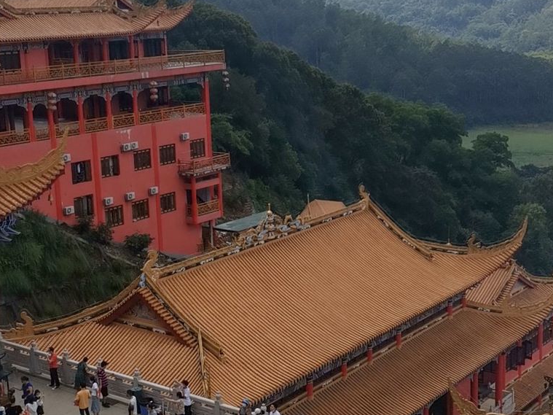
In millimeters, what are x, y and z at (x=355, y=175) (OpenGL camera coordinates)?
(6430, 2598, -73329)

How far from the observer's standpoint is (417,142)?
3132 inches

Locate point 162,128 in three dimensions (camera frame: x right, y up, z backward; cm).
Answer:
(-570, 394, -4509)

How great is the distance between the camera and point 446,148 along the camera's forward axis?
79126 mm

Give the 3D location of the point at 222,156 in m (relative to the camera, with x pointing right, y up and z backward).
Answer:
(-2.84, 2.69, -47.51)

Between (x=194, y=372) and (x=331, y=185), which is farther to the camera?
(x=331, y=185)

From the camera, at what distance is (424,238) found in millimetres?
70711

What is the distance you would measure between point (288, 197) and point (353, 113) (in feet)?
55.0

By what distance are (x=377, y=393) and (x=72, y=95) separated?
22.4 m

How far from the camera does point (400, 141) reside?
76.7 meters

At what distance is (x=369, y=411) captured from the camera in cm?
2459

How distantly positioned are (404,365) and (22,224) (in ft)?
56.8

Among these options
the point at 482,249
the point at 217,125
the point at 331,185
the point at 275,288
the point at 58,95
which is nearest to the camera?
the point at 275,288

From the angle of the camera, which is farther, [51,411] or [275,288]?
[275,288]

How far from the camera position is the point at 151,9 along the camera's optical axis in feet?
154

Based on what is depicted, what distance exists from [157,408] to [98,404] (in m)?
1.57

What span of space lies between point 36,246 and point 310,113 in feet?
133

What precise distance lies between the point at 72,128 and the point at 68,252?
6.80m

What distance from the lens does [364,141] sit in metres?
74.6

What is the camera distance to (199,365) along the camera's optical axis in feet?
70.6

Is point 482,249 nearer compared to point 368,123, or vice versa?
point 482,249

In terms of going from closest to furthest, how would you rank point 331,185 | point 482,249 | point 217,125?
point 482,249 → point 217,125 → point 331,185

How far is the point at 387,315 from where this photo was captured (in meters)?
27.1
